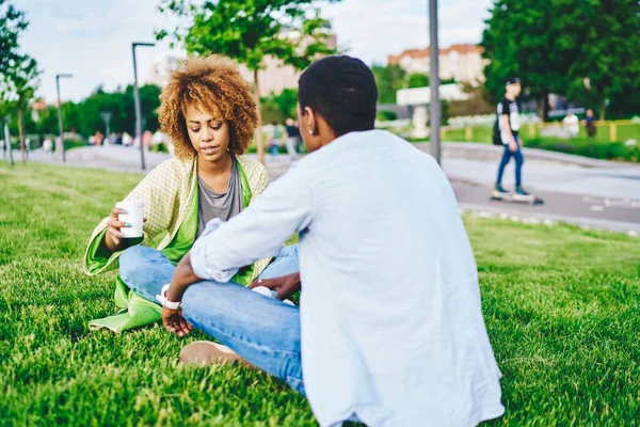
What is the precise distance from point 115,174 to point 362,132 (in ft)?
49.6

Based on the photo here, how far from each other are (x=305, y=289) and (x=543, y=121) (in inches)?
1958

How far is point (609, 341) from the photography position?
3.41 m

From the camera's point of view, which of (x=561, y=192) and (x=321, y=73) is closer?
(x=321, y=73)

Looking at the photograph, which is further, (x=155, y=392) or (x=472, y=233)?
(x=472, y=233)

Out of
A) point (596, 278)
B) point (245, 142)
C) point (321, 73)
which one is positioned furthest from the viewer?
point (596, 278)

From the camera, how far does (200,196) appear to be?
3271 millimetres

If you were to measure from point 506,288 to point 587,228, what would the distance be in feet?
14.2

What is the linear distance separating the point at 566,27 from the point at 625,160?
1041 inches

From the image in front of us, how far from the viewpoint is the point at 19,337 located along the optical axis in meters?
2.83

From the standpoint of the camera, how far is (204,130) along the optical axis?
10.6ft

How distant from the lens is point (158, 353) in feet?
8.87

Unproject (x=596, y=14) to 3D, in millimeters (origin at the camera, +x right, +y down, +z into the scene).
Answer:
(18212, -13088, 41156)

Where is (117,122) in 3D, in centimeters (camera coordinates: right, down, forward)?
(-2405, -1085, 7444)

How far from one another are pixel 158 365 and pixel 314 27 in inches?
418

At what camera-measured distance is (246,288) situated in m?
2.36

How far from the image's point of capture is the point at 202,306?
2277 millimetres

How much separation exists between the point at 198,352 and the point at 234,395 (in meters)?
0.32

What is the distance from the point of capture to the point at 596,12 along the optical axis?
41281 millimetres

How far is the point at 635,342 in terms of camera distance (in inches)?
135

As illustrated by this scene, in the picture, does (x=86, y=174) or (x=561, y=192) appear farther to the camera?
(x=86, y=174)

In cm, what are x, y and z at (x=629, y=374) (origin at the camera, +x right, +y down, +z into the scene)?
(144, 75, 292)

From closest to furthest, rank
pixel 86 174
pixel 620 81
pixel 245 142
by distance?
pixel 245 142 → pixel 86 174 → pixel 620 81
